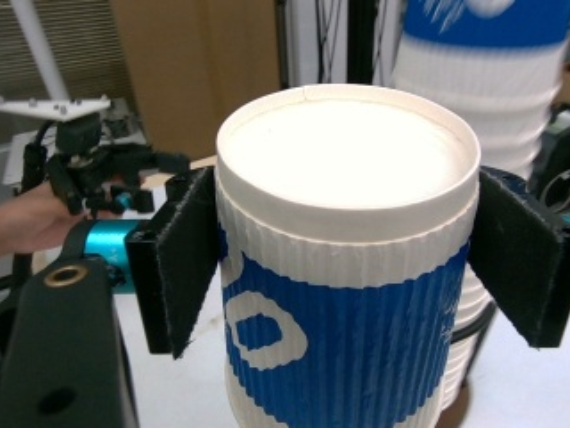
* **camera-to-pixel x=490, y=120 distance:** 16.3 centimeters
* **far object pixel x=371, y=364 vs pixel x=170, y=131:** pixel x=170, y=131
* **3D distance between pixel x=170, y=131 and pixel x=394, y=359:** 205.9 centimeters
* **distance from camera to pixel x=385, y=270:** 7.3 centimeters
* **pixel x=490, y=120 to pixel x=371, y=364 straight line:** 13.0 centimeters
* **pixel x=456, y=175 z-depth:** 7.8 centimeters
